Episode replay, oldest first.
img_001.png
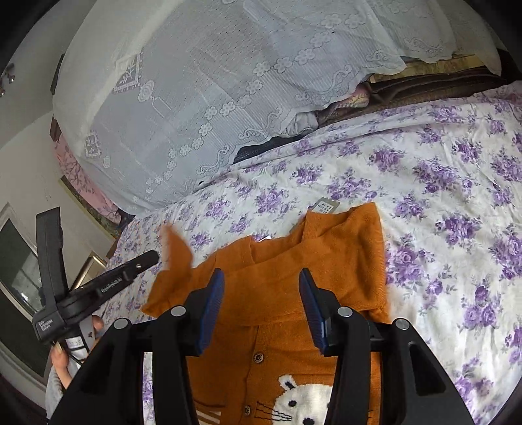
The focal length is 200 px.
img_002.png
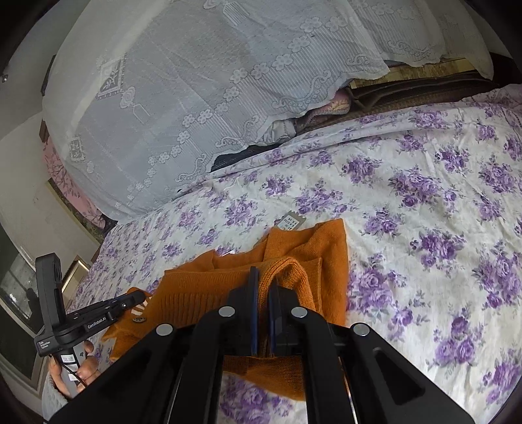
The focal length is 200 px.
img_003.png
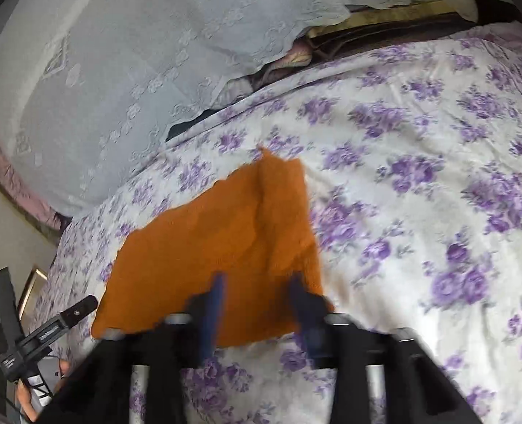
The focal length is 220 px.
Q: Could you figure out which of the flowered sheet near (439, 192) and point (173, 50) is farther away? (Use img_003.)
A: point (173, 50)
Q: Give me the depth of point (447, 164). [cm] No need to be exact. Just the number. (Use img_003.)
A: 14
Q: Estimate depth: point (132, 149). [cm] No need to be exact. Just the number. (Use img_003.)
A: 62
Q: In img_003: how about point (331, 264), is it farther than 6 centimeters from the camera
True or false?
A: True.
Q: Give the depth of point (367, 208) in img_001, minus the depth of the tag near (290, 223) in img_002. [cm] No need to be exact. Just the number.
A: -7
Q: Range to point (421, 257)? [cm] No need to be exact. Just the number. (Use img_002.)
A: 15
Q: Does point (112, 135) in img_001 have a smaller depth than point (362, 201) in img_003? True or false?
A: False.
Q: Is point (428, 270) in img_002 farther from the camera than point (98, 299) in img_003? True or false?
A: False.
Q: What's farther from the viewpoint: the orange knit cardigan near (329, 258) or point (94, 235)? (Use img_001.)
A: point (94, 235)
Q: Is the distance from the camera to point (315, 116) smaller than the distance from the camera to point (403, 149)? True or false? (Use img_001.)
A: False.
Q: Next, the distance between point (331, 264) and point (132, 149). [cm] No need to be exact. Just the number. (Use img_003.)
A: 70
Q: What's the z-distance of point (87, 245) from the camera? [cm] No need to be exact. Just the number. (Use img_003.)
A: 52
